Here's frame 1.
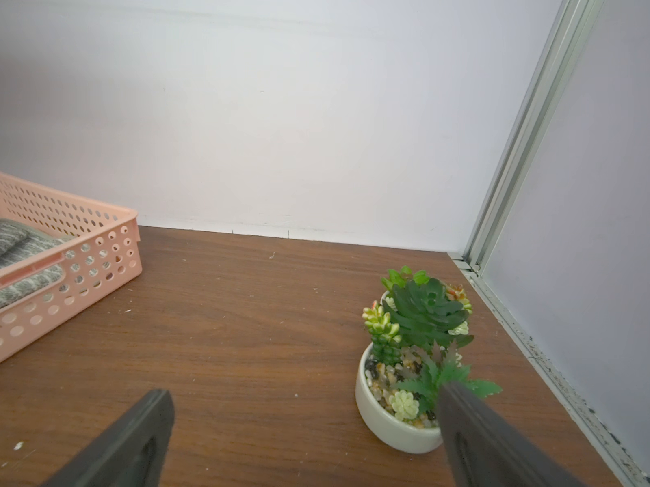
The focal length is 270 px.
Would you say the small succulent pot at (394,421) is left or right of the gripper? Relative to my fingers, the small succulent pot at (394,421) is on my right.
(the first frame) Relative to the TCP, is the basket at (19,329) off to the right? no
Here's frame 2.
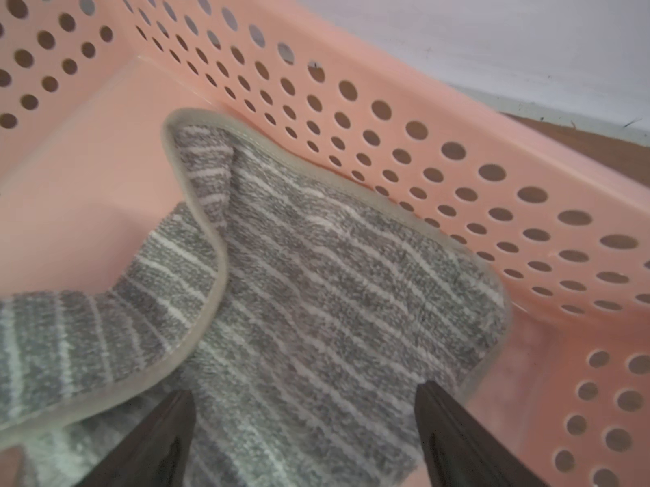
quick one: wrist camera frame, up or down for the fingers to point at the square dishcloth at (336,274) Aiming the end effector at the square dishcloth at (336,274) requires, in the camera image, a move up.
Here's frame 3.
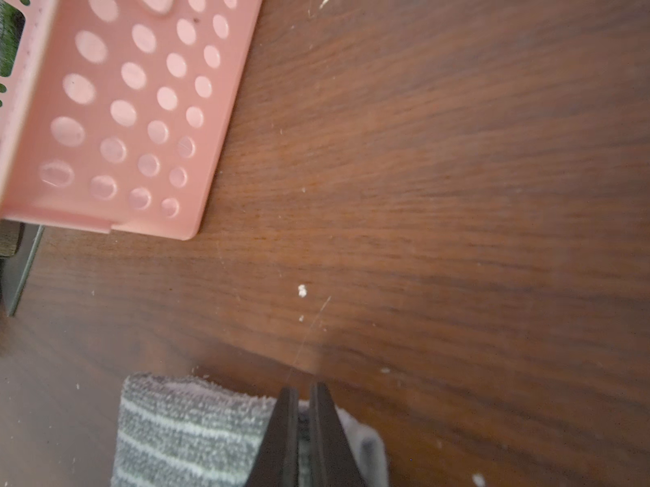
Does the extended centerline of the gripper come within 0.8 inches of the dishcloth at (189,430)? no
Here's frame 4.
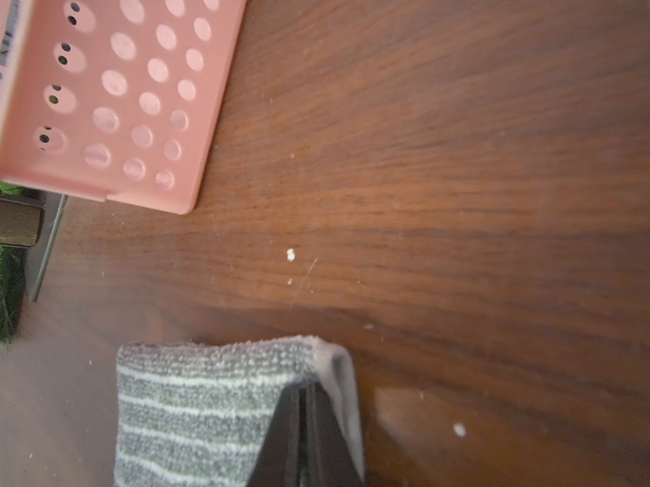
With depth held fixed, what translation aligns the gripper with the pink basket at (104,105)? The sideways and vertical offset from the gripper's axis to the pink basket at (104,105) is 3 inches to the left and 3 inches up.
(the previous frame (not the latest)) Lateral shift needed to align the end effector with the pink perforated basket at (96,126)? Seen from the wrist camera, the pink perforated basket at (96,126) is offset from the fingertips by 3 inches to the left.
